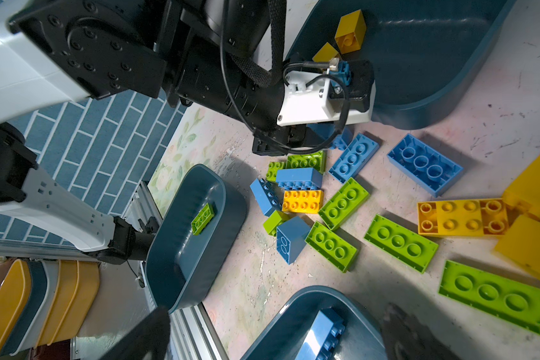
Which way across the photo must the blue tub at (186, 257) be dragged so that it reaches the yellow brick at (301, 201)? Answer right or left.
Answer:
Right.
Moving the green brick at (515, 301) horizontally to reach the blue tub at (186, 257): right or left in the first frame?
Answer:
Left.
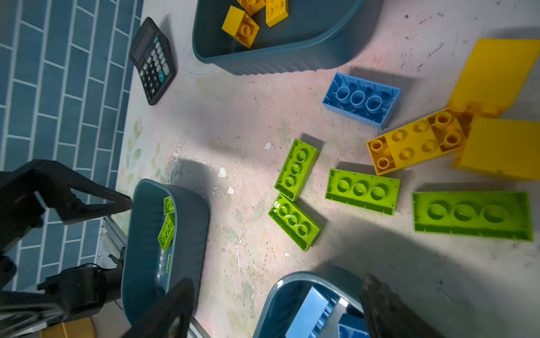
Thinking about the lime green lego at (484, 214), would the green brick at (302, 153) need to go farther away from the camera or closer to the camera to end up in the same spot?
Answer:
Closer.
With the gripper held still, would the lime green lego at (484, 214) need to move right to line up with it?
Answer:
Nope.
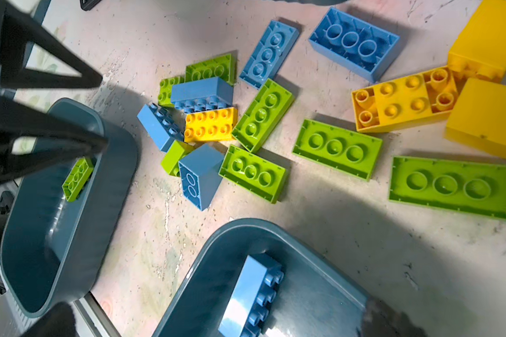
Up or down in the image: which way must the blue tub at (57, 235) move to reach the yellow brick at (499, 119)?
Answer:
Up.
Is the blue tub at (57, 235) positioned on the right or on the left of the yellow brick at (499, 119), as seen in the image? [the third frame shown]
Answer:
Left.
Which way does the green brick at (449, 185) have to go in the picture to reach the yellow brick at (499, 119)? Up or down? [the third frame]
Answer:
Up.
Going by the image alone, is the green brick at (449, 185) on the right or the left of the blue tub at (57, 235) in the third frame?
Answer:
Right.
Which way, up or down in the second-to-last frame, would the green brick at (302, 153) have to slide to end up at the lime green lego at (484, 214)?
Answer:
Down.
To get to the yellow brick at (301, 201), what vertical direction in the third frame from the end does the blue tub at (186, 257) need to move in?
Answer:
Up.
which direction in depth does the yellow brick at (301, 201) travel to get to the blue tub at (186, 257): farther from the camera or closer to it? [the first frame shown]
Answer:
Farther.
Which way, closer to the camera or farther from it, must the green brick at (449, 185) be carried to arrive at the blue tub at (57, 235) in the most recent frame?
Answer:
Farther.
